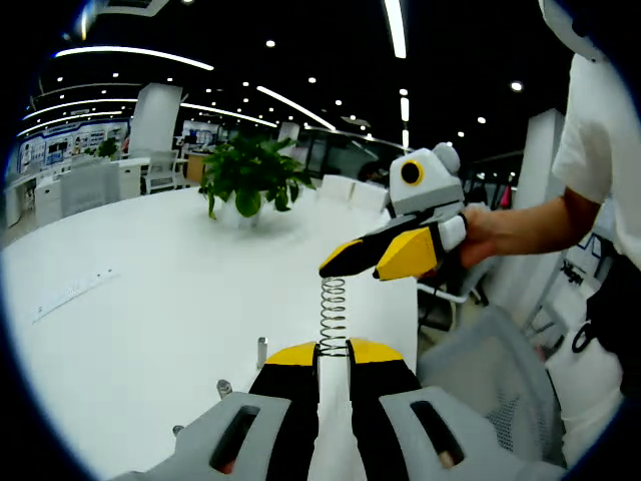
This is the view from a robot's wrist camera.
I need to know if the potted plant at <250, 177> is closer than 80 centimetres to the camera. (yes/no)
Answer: Yes
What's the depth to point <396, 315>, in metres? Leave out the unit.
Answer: 0.423
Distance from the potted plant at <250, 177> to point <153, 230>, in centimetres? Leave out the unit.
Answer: 35.1
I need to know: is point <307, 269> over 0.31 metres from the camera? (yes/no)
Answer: Yes
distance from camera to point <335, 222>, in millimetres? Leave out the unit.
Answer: 937
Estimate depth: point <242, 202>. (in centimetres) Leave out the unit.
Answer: 55.8
